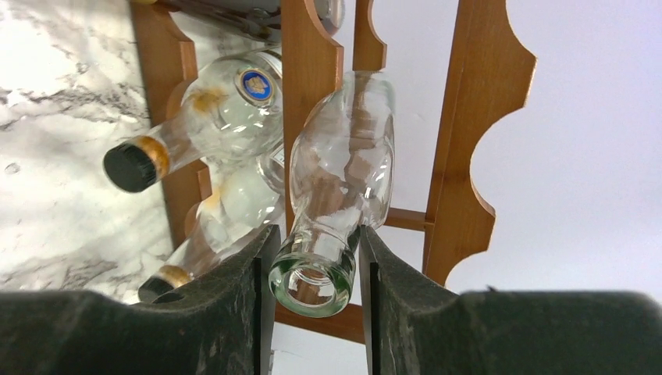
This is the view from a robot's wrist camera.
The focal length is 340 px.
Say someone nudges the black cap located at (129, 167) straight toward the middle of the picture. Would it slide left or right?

right

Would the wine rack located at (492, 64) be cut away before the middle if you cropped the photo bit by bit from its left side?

no

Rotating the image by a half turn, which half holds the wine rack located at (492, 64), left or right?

left

